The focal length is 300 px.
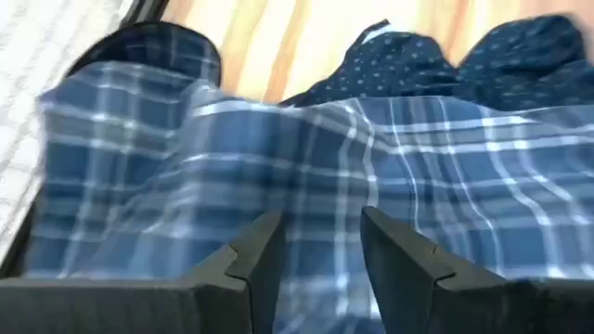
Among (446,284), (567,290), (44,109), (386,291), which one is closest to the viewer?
(567,290)

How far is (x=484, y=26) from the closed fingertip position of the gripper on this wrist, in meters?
0.31

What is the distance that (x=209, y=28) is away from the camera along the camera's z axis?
29.3 cm

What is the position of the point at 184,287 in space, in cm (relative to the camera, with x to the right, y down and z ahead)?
(-1.3, 1.4, 3.5)

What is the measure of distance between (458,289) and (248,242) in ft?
0.15

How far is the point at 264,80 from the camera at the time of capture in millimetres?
280

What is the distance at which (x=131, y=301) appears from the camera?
0.03m

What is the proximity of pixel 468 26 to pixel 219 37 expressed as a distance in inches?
9.80

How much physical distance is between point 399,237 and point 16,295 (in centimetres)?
7.4

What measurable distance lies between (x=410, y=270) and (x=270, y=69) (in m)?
0.25

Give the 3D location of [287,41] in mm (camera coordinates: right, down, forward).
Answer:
(-12, -125, 291)

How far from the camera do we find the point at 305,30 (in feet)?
0.96

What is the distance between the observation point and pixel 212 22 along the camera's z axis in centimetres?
29.4

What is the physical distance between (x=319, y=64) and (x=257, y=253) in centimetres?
24.9

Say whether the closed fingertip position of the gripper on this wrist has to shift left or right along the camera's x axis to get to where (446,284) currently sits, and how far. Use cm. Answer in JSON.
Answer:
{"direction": "right", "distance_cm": 1.8}

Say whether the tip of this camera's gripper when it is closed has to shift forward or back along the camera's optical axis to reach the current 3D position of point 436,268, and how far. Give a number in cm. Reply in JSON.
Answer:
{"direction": "back", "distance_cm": 4.6}

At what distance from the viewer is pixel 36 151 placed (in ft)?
0.72

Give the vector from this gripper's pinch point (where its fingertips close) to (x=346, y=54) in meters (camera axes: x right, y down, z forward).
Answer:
(0.035, -0.128, 0.174)

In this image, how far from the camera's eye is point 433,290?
0.06 meters

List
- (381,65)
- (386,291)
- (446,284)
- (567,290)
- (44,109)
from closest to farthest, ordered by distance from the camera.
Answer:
(567,290), (446,284), (386,291), (44,109), (381,65)

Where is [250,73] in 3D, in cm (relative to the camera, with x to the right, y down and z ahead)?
(-4.6, -9.0, 28.2)

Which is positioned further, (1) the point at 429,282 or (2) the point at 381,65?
(2) the point at 381,65

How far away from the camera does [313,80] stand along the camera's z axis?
28.1cm

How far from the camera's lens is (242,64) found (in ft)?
0.93

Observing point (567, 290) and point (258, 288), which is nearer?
point (567, 290)

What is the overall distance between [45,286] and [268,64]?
27.5 cm
